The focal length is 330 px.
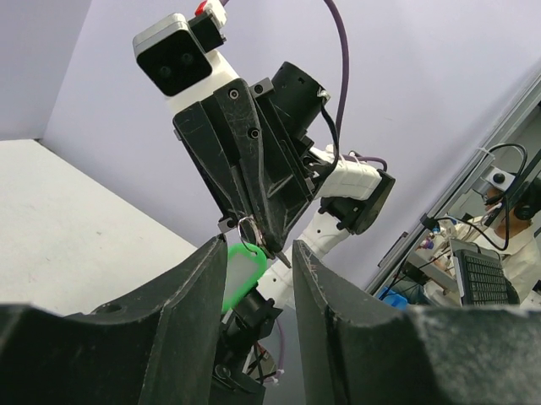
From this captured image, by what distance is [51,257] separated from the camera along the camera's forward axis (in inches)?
24.26

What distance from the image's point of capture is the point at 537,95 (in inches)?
27.43

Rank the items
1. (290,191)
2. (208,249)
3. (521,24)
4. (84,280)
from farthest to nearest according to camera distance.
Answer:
(521,24) > (84,280) > (290,191) > (208,249)

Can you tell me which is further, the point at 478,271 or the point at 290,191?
the point at 478,271

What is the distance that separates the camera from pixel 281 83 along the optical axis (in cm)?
29.9

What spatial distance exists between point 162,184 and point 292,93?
0.717 m

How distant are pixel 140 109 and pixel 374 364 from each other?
3.198 feet

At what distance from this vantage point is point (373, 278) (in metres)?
0.871

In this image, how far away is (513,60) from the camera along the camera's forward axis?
2.339ft

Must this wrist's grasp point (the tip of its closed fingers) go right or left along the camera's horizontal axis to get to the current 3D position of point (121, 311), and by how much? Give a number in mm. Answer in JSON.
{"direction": "left", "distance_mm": 26}

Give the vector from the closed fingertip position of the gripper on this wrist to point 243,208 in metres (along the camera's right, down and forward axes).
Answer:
(-0.009, -0.016, 0.037)

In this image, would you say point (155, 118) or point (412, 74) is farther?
point (155, 118)

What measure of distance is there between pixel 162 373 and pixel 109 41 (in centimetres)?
101.9

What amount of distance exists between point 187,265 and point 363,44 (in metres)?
0.804

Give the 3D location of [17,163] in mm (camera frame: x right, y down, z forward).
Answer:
(-612, -105, 800)

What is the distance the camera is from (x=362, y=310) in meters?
0.071

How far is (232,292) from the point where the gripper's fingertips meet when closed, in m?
0.029

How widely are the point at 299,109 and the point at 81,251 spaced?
0.582 m

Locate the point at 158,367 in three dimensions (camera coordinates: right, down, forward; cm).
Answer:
(-2.1, 3.1, 6.3)

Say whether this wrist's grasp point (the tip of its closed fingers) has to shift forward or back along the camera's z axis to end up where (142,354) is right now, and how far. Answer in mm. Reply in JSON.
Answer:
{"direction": "back", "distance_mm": 94}

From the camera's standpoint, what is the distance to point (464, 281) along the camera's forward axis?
0.658 metres

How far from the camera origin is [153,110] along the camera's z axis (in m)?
0.895

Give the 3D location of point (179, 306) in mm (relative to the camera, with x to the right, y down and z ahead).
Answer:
(-21, 23, 77)

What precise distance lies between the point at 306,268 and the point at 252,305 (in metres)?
0.521

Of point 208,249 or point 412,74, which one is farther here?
point 412,74

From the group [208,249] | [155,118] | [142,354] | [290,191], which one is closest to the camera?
[142,354]

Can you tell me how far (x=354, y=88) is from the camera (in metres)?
0.789
